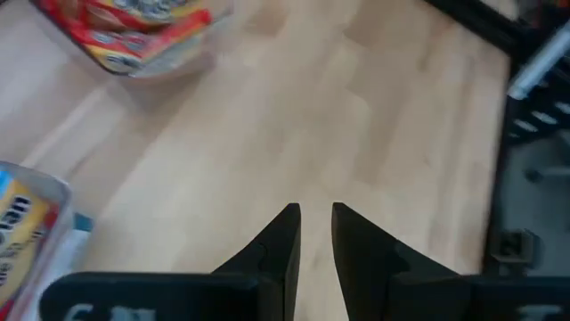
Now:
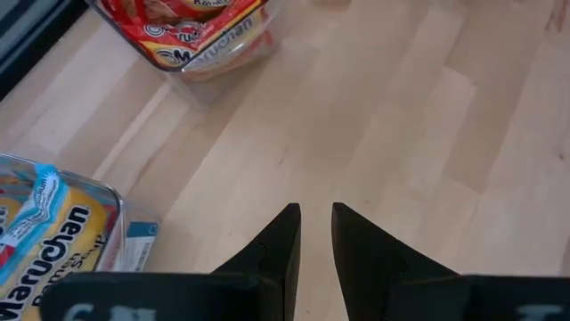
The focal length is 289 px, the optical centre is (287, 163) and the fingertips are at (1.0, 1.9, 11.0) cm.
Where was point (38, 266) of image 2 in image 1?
out of view
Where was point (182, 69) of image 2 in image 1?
[128, 75]
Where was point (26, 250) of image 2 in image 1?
out of view
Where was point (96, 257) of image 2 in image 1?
[36, 248]
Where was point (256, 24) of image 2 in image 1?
[199, 42]
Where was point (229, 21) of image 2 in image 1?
[176, 38]
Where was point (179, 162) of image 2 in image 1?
[116, 162]
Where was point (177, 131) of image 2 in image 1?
[115, 131]
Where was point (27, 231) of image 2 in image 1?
out of view
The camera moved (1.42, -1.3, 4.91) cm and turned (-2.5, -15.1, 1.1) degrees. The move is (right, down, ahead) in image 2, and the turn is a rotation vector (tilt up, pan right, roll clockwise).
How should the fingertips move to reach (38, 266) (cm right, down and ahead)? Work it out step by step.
In image 1: out of view, so can't triangulate
Estimated depth ≈ 18.2 cm
Right of the camera ≈ -15.9 cm
Down from the camera ≈ 6.5 cm
From the fingertips = (right, down, depth) − fingertips = (-15.9, 6.5, 18.2) − (1.0, 1.9, 11.0) = (-16.9, 4.6, 7.2) cm
Between the fingers? no
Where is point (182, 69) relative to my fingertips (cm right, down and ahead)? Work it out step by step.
In image 1: (128, 75)
Lens distortion: small
With the camera's turn undone = (128, 75) rotated by (2.5, 15.1, -1.1) degrees = (214, 73)
Disparity in x = 214 − 182 = 32 px
Pixels from centre = 214 − 287 = -73 px
Depth = (focal length × move right − pixels from centre × move ahead) / disparity = (289 × 1.42 − (-73) × 4.91) / 32 = (410.38 − (-358.43)) / 32 = 768.81 / 32 = 24.0 cm
Right of the camera = (x − centre x) × depth / focal length = (182 − 287) × 24.0 / 289 = -8.7 cm
Down from the camera = (y − centre y) × depth / focal length = (69 − 163) × 24.0 / 289 = -7.8 cm
From the fingertips = (right, down, depth) − fingertips = (-8.7, -7.8, 24.0) − (1.0, 1.9, 11.0) = (-9.7, -9.7, 13.0) cm
Between the fingers? no
